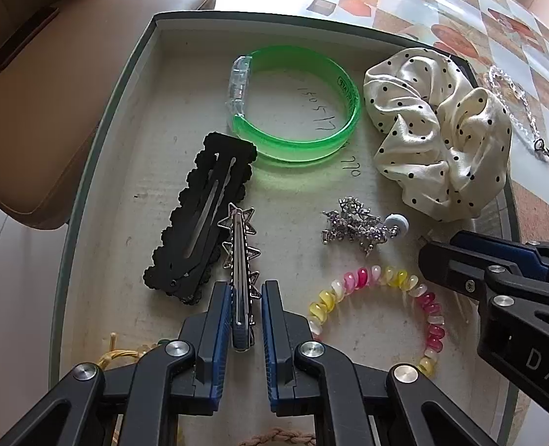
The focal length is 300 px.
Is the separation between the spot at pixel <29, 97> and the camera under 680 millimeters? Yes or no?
yes
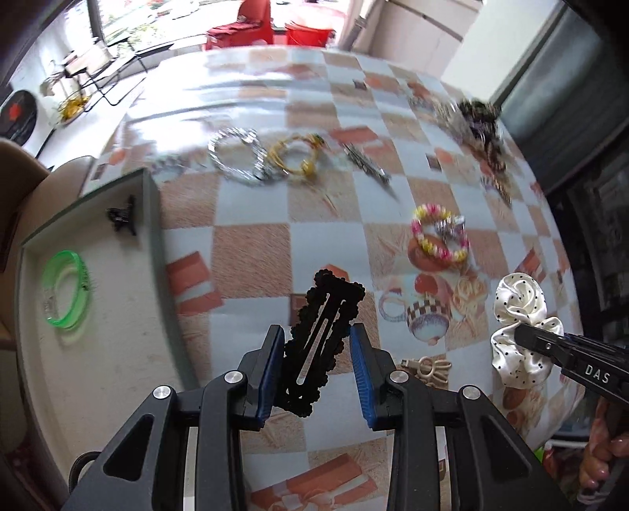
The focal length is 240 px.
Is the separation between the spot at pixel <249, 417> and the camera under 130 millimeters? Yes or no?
yes
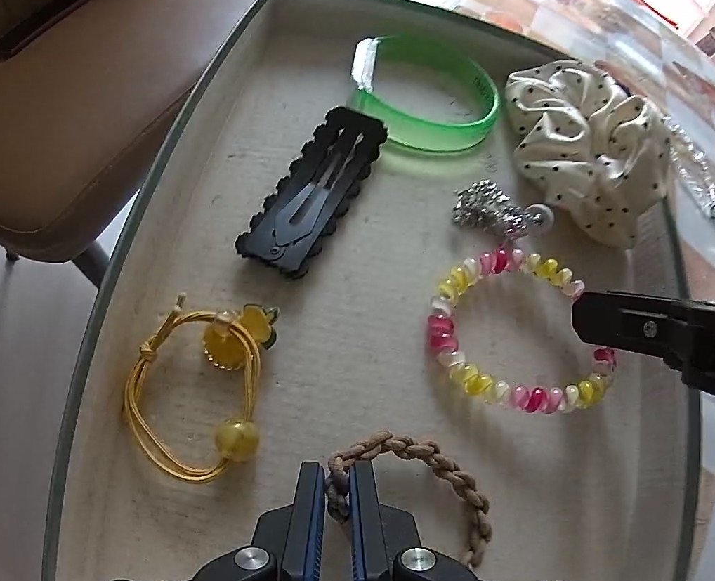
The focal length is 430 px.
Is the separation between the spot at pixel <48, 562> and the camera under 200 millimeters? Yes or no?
yes
